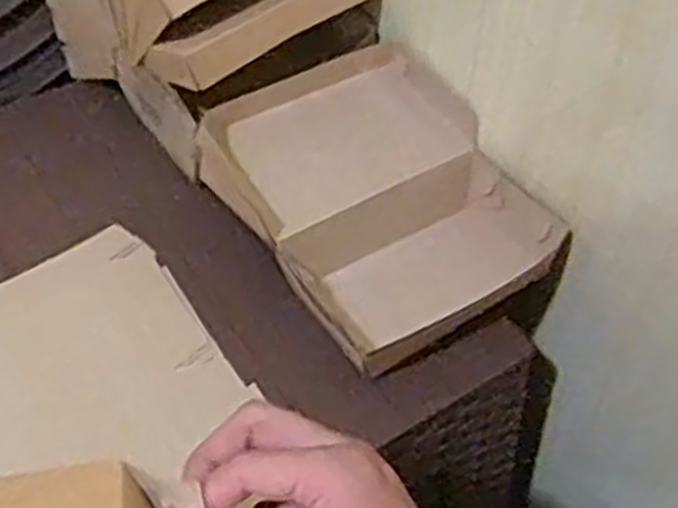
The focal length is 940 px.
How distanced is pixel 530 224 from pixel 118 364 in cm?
31.2

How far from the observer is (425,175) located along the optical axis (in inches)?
28.25

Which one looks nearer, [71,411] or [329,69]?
[71,411]

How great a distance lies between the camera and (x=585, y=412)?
75.4cm

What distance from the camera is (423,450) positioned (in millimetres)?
673

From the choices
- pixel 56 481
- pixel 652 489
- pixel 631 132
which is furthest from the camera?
pixel 652 489

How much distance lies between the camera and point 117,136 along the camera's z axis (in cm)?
78.9

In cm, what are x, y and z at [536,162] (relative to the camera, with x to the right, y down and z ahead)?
(14.2, -6.6, 67.6)

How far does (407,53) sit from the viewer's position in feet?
2.498

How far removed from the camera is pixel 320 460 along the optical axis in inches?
14.87

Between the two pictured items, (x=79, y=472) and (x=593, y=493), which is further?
(x=593, y=493)

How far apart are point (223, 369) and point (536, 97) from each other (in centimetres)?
28.6

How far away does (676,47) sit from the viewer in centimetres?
52.2

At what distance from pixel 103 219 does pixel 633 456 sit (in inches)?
17.82

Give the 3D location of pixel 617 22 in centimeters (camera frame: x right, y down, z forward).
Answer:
(16.6, -13.8, 55.7)

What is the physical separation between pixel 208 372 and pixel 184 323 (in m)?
0.047

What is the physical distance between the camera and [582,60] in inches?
23.57

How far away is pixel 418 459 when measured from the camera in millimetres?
672

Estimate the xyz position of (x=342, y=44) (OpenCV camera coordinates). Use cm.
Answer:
(0.3, -16.9, 76.3)

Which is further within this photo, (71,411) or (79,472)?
(71,411)

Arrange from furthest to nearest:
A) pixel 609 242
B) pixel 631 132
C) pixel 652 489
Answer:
pixel 652 489 → pixel 609 242 → pixel 631 132

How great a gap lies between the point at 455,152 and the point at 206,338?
9.28 inches

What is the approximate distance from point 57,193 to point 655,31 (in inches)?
18.71
